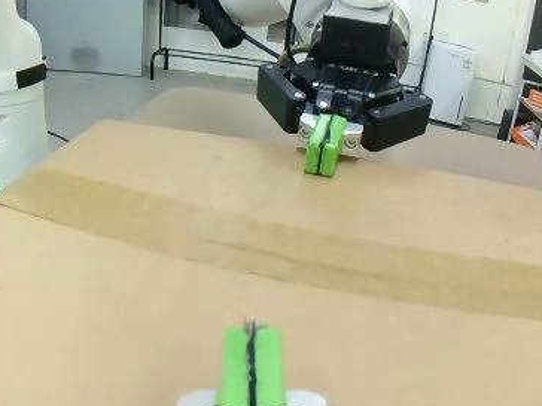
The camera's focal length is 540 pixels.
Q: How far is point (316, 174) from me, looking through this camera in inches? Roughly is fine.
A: about 12 inches
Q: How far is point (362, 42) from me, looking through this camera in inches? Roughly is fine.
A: about 15 inches
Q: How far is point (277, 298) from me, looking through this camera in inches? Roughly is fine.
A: about 8 inches
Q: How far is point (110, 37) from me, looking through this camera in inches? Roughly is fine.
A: about 147 inches
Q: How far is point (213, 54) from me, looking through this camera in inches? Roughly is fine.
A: about 161 inches
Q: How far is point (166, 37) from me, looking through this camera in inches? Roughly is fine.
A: about 160 inches
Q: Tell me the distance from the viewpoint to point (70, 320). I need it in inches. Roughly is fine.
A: about 7 inches
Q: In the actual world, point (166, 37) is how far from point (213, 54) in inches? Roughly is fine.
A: about 16 inches
